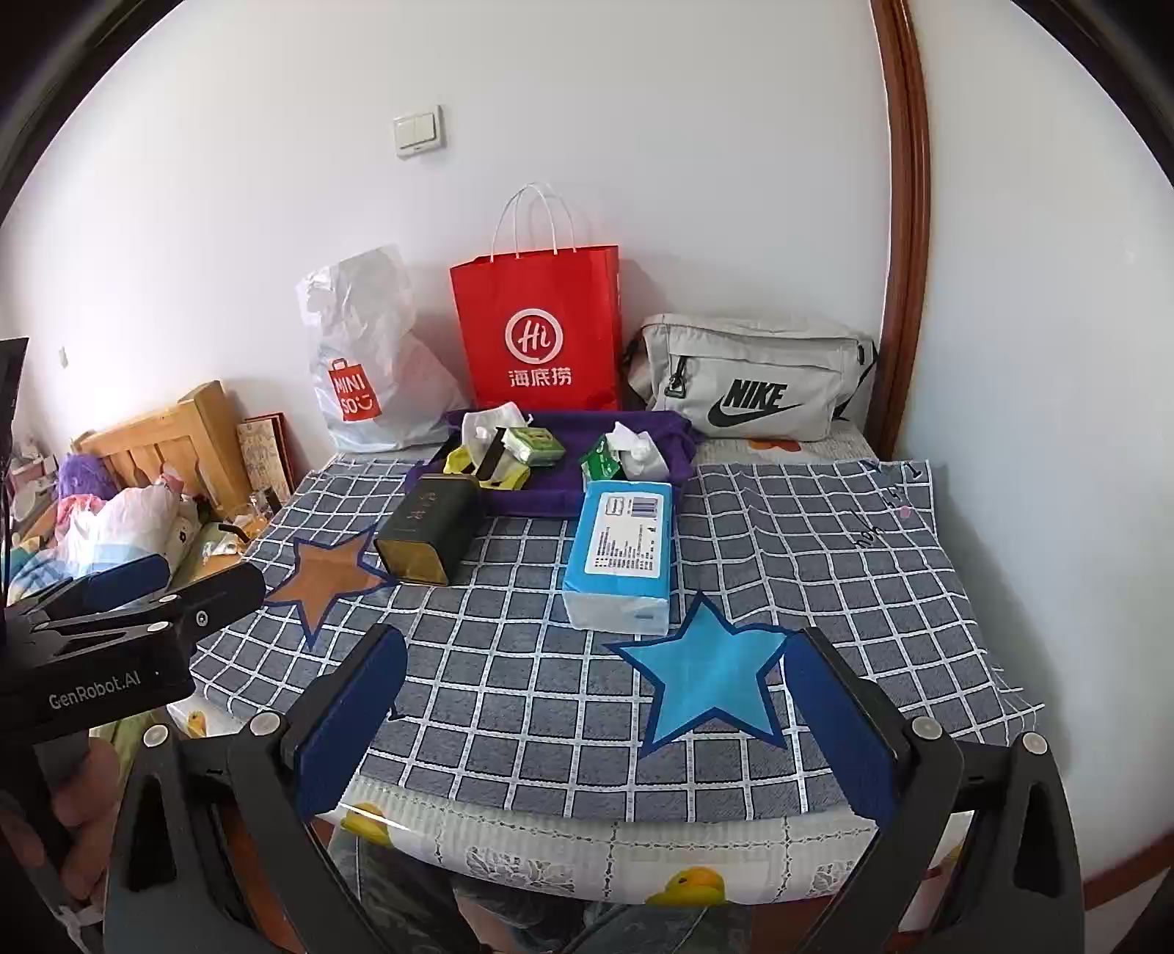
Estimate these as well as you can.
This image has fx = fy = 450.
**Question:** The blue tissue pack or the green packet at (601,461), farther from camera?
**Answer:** green packet

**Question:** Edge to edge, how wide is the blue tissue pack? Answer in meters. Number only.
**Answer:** 0.089

